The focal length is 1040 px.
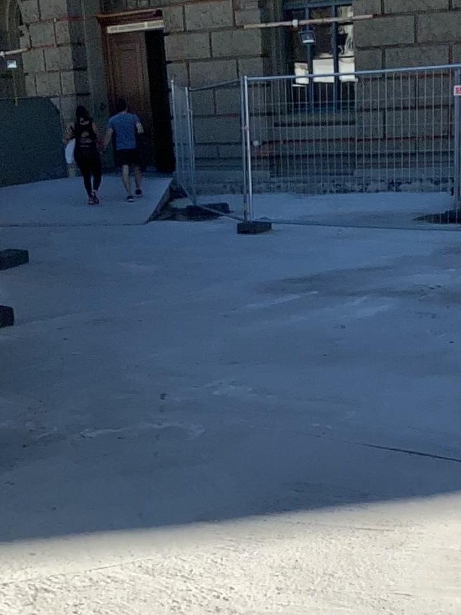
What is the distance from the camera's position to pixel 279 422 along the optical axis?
15.8ft

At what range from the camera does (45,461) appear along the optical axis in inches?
177

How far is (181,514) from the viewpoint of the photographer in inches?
150

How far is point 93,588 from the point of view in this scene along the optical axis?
3224 mm

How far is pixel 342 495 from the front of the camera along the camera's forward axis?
391 cm

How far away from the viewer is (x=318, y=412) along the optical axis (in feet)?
16.1
